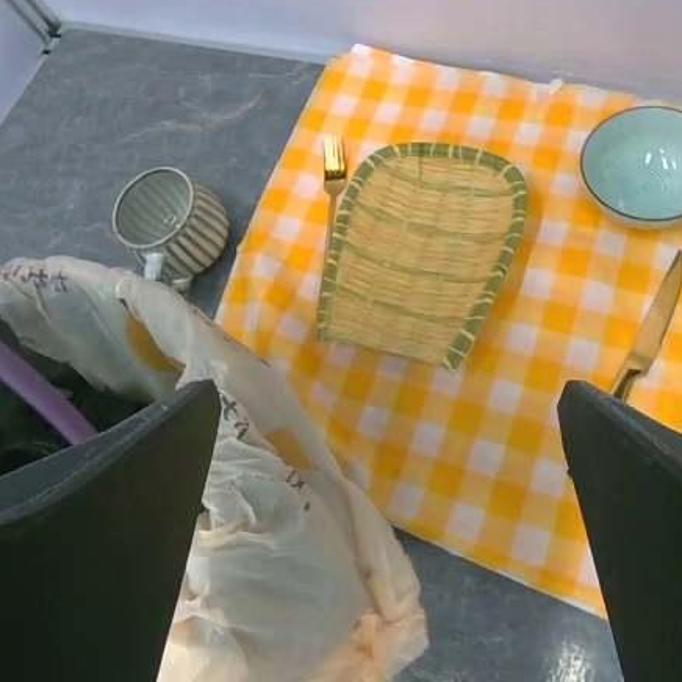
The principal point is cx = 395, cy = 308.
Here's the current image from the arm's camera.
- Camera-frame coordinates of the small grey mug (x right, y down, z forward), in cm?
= (-22.2, -8.5, 60.7)
